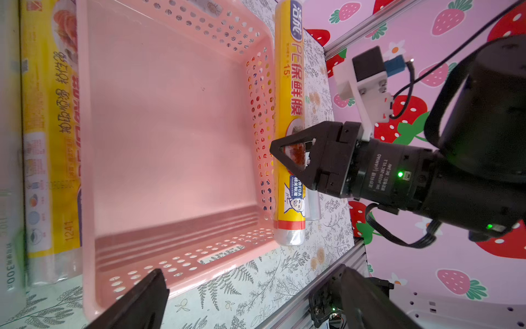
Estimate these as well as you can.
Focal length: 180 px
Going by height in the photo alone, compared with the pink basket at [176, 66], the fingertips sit lower.
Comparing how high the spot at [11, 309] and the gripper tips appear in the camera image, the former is lower.
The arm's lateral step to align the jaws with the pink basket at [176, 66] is 0.124 m to the left.
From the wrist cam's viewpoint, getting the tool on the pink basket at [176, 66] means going up.
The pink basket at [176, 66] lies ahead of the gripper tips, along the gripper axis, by 0.254 m.
